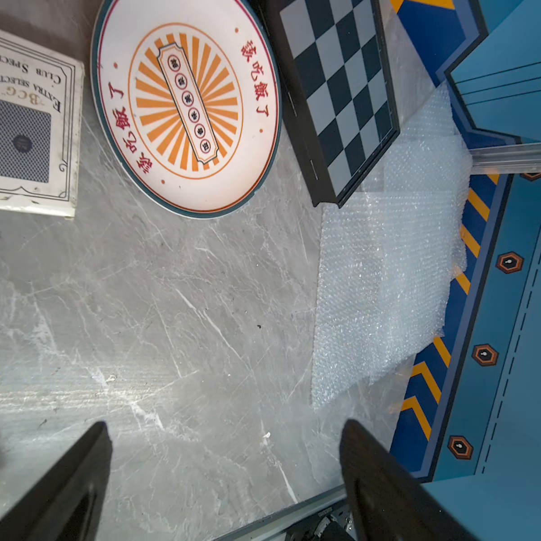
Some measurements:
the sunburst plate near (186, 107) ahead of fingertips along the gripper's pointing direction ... 220 millimeters
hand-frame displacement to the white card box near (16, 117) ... 124 millimeters to the left; 81 millimeters up; 132 millimeters forward
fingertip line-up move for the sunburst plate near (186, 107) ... 35 millimeters to the left; 84 millimeters up
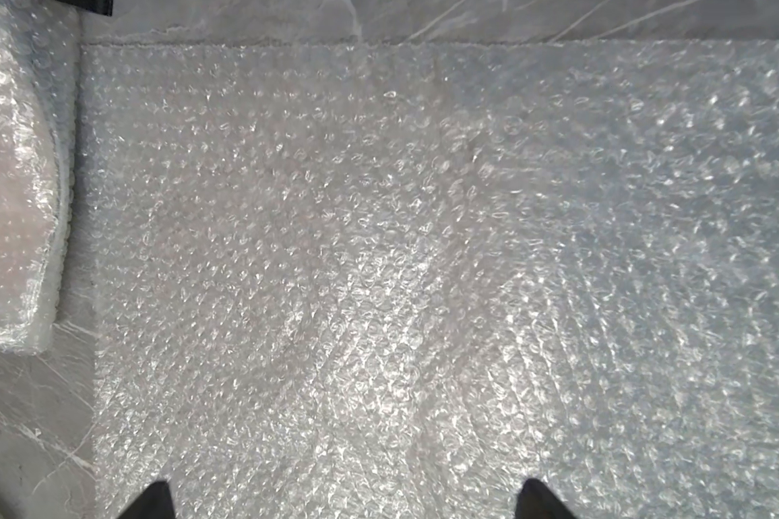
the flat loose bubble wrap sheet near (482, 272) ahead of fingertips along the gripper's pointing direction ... 134 millimeters
